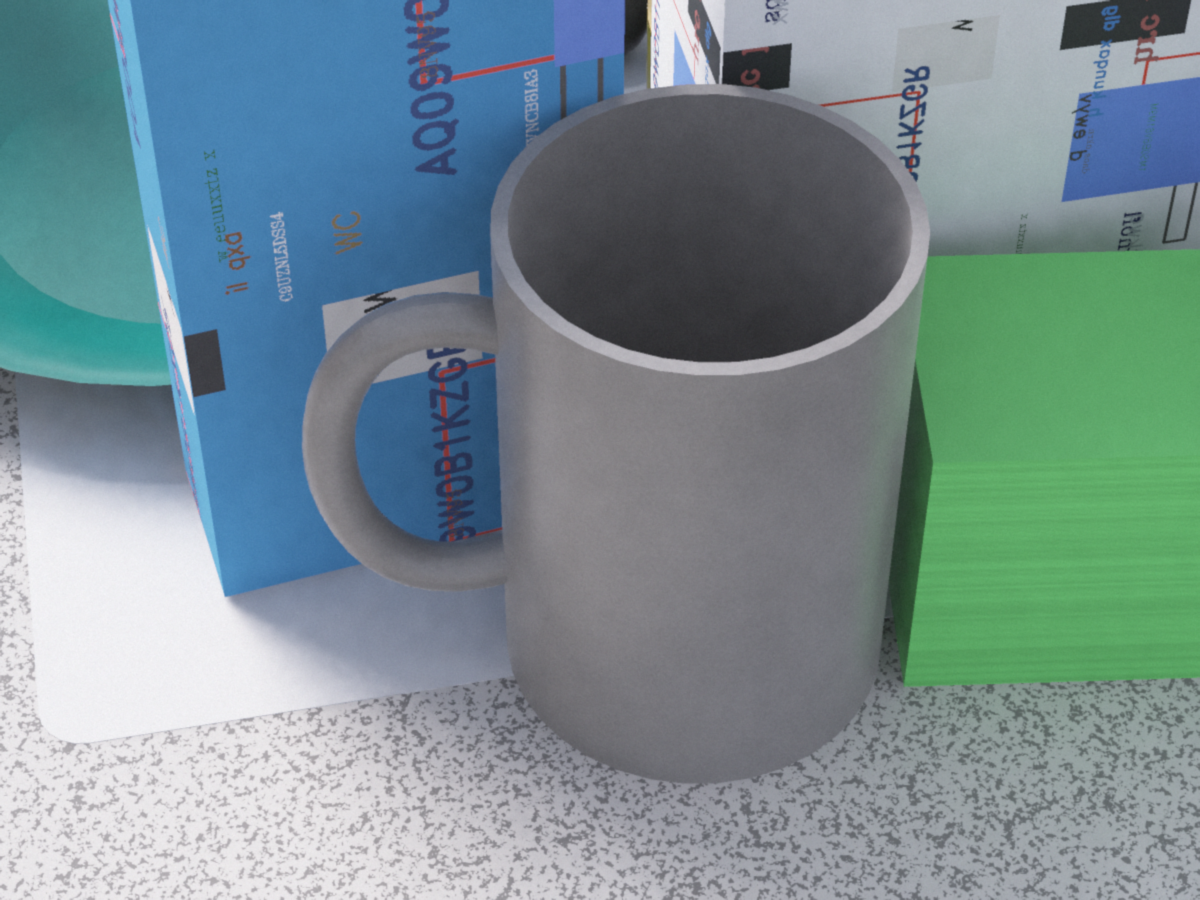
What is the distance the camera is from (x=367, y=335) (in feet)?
1.543

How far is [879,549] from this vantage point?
19.54 inches

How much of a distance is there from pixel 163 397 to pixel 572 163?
0.476ft

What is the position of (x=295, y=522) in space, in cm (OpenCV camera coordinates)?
(-6.2, 1.5, 54.0)

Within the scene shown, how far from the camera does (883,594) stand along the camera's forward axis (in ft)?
1.688

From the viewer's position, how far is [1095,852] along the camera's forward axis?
1.660 ft

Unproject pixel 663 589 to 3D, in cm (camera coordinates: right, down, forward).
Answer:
(1.1, 2.5, 47.6)

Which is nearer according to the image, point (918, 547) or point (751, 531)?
point (751, 531)

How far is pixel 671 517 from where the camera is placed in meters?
0.462

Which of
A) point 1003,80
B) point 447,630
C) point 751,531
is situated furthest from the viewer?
point 447,630

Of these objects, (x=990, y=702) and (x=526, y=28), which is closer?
(x=526, y=28)

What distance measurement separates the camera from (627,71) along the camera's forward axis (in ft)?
2.202

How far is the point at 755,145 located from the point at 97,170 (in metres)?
0.209

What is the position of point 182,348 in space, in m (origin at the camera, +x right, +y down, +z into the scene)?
(-0.079, -0.019, 0.503)

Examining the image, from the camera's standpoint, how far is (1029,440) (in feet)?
1.608

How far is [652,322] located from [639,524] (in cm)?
7.3

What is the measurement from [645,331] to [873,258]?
0.189ft

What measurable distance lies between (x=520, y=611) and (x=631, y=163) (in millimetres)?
89

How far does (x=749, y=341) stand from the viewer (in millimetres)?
530

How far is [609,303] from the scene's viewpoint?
0.519 metres

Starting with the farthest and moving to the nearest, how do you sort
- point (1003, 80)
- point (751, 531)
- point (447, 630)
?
point (447, 630) > point (1003, 80) > point (751, 531)

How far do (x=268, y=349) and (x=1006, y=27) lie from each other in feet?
0.499

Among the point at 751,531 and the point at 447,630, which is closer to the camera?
the point at 751,531
